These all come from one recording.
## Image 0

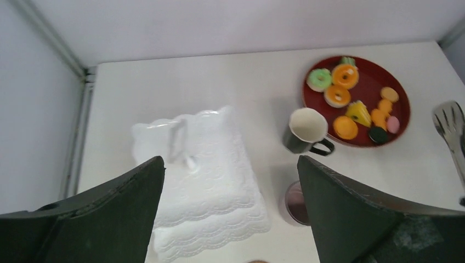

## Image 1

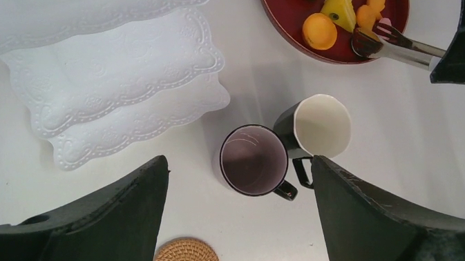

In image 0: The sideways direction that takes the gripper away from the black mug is left.
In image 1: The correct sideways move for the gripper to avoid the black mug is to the left.
